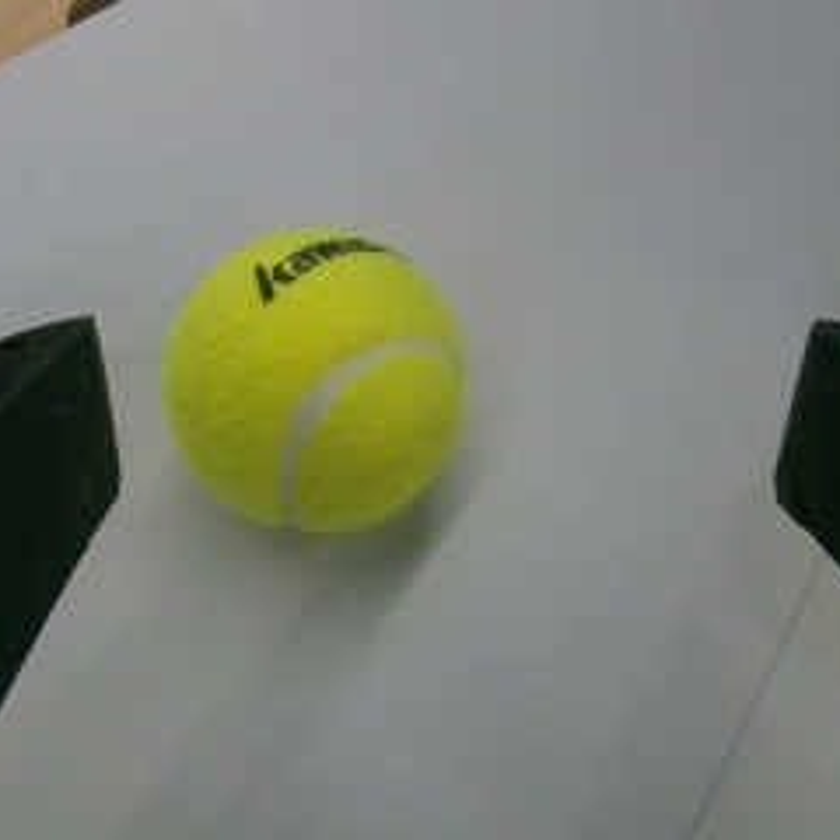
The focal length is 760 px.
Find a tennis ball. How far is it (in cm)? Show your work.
Location: (313, 358)
Edges: (207, 275), (420, 488)
Apparent size = √((420 − 207)² + (488 − 275)²) = 301 px
Actual size ≈ 6.1 cm
Depth = focal length × actual size / apparent size = 760 × 6.1 / 301 = 15.4 cm
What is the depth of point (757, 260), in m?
0.25
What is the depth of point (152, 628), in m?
0.17
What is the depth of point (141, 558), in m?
0.18
